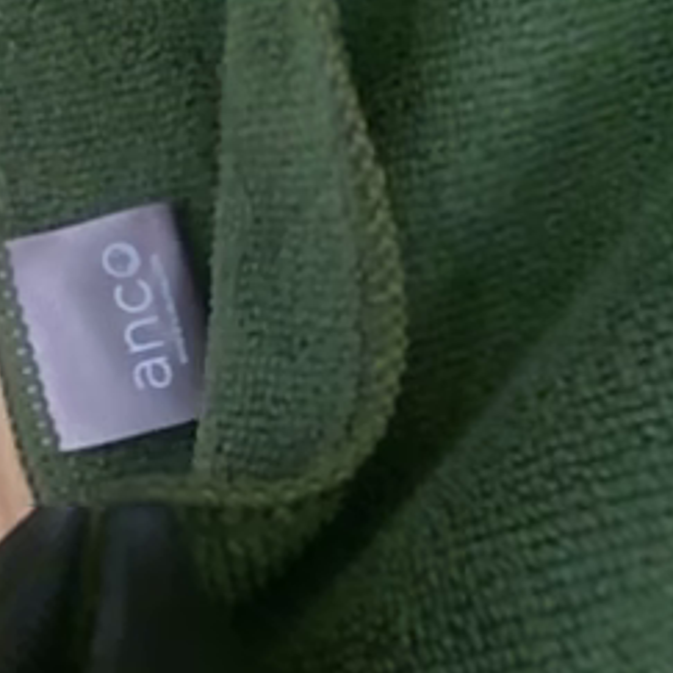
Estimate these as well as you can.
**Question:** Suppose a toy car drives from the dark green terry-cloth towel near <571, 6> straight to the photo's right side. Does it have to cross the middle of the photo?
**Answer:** No.

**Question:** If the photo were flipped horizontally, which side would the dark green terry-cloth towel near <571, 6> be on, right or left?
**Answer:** Left.

